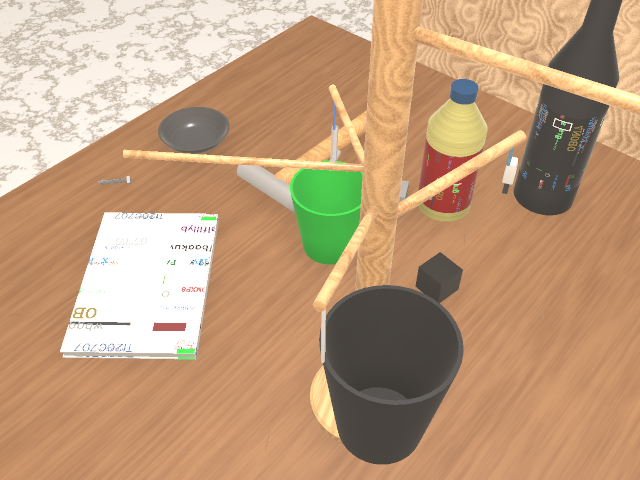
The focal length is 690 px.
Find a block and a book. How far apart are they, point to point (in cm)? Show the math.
Block: at (439, 277), depth ≈ 75.8 cm
Book: at (144, 288), depth ≈ 77.7 cm
Difference across the image ≈ 32.7 cm
Depth difference = 77.7 - 75.8 = 1.9 cm
Distance = √(difference across the image² + depth difference²) = √(32.7² + 1.9²) = 32.8 cm
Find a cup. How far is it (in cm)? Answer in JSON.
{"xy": [326, 199], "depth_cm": 83.0}
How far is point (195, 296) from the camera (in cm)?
76.9
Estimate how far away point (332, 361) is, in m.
0.475
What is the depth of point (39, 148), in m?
2.439
